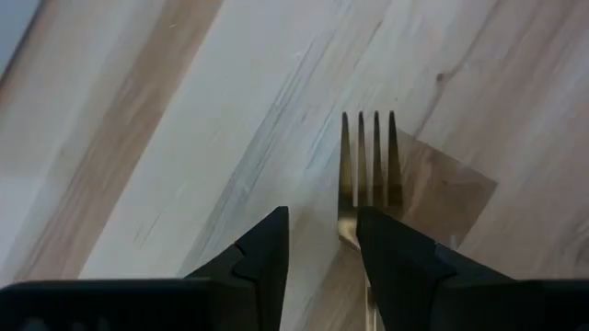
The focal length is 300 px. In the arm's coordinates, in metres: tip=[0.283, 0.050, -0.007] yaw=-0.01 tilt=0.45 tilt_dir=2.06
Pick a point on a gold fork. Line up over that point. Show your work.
Gold fork: pixel (348, 204)
Going straight down, the gripper lands at: (327, 218)
Gap right in the image ≈ 0.009 m
Gap up in the image ≈ 0.005 m
Image right, in the arm's axes = (cos(yaw), sin(yaw)) = (cos(-0.01), sin(-0.01)) = (1.000, -0.010)
Image up, in the arm's axes = (-sin(yaw), cos(yaw)) = (0.010, 1.000)
Move = gap right * image right + gap up * image up = 0.009 * (1.000, -0.010) + 0.005 * (0.010, 1.000) = (0.009, 0.005) m
New position = tip + move = (0.283, 0.050) + (0.009, 0.005) = (0.292, 0.055) m
Length of the move = sqrt(0.009^2 + 0.005^2) = 0.010 m
Lined up before moving (within 0.02 m)? 0.010 < 0.02, so yes
